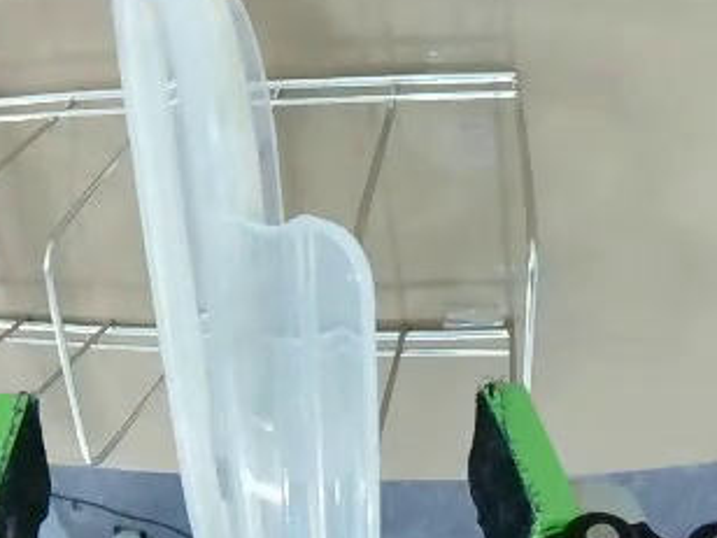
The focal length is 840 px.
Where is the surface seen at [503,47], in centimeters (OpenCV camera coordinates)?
(4.5, -6.6, 24.8)

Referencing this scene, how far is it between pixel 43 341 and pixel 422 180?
0.166 metres

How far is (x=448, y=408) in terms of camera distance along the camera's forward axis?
12.18 inches

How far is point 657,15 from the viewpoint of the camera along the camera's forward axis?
23.7cm

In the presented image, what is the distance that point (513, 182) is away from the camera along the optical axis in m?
0.267

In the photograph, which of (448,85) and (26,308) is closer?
(448,85)

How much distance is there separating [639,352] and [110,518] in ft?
5.165

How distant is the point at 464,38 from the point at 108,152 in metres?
0.127

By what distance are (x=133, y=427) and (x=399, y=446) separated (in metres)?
0.108

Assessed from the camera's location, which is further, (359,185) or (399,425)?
(399,425)

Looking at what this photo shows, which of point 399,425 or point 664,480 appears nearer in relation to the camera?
point 399,425

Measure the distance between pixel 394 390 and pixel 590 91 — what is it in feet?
0.419

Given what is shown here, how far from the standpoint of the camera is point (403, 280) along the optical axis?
28.8 centimetres

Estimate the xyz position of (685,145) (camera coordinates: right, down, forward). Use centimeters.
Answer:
(10.5, -3.7, 25.5)

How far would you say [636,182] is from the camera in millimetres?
262

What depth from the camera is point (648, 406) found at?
0.984 ft

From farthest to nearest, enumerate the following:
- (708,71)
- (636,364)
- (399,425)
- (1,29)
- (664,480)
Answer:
(664,480) → (399,425) → (636,364) → (1,29) → (708,71)

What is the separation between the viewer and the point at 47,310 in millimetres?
317

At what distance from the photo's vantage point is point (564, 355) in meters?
0.294

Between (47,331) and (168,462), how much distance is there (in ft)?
0.242

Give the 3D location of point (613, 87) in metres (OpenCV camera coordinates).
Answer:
(0.080, -0.054, 0.249)

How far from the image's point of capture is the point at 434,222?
10.90 inches

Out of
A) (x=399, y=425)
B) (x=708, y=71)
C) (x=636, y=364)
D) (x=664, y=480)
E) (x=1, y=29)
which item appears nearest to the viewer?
(x=708, y=71)
